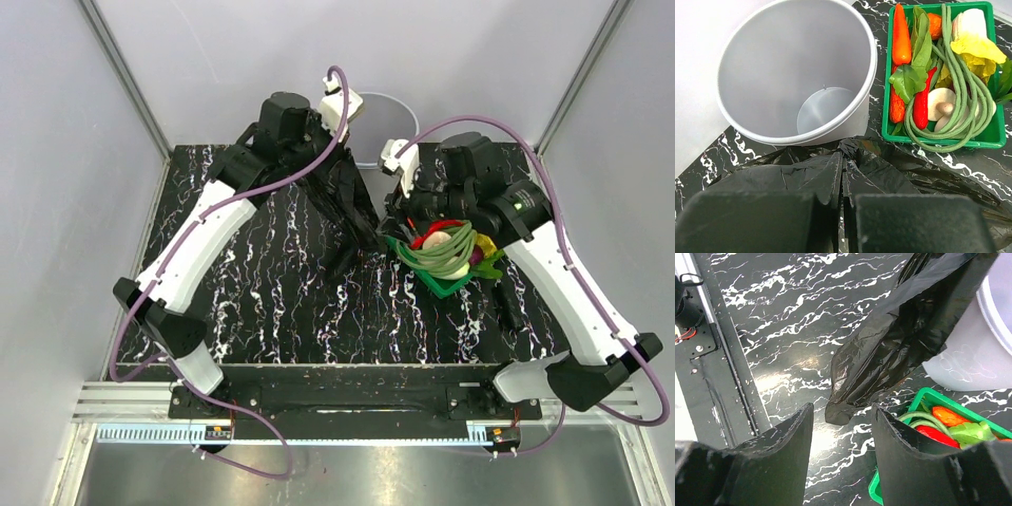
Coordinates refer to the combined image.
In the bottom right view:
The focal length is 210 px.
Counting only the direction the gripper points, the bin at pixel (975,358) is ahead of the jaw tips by 135 mm.
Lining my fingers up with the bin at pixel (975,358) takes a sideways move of 192 mm right.
